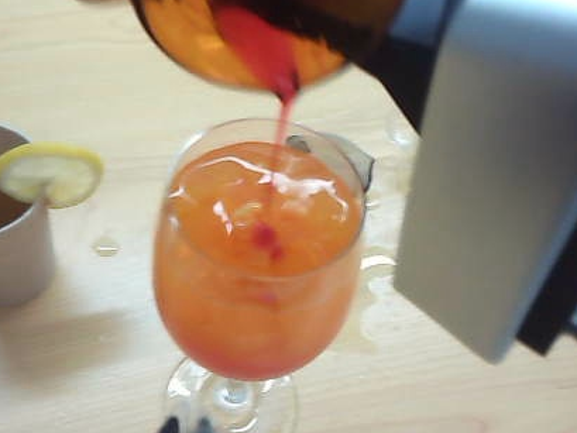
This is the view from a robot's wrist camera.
Question: Now find how far point <301, 425> is from point <155, 137>. In inches, please. Answer in JSON.
Answer: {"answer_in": 9.1}

Question: Can you tell how far point <569, 412> is from the camera in inches? Answer in JSON.
Answer: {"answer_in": 15.4}

Question: Given 6.3 inches, is point <301, 425> nearer the camera than that? Answer in JSON.
Answer: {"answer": false}

Question: what is distance of point <113, 21> to the camera
In inches, please. Answer in JSON.
Answer: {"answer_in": 21.2}

